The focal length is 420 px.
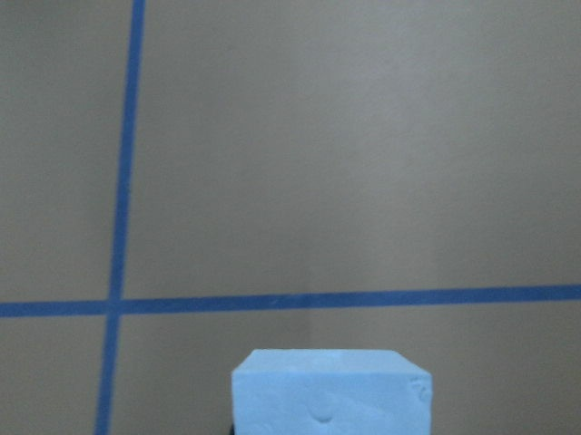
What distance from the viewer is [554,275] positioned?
0.926 ft

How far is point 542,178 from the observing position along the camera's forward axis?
0.295 m

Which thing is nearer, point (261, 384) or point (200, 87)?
point (261, 384)

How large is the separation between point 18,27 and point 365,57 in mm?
274

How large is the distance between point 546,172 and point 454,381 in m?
0.160

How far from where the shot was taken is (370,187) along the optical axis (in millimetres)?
298

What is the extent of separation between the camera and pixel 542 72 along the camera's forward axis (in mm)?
311

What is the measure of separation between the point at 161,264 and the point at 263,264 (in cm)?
7.2

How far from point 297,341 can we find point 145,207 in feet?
0.466

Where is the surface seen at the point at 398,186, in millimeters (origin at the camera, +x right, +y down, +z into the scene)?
(77, -21, 297)

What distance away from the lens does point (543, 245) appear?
28.6 cm

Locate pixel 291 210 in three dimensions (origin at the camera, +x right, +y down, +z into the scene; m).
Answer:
(0.001, -0.004, 0.297)

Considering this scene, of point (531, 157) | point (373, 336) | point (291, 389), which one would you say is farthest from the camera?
point (531, 157)

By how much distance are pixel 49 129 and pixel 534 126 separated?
35.8 cm

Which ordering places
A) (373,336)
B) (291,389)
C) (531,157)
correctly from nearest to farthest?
1. (291,389)
2. (373,336)
3. (531,157)

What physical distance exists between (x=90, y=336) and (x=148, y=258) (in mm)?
65

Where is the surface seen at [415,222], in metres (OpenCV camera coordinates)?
(0.087, 0.005, 0.292)

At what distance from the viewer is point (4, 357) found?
28.4cm

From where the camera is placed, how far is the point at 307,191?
299 mm

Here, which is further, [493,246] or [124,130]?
[124,130]

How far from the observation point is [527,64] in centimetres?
31.2

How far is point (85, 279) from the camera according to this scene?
292mm

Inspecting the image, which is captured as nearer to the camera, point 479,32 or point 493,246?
point 493,246
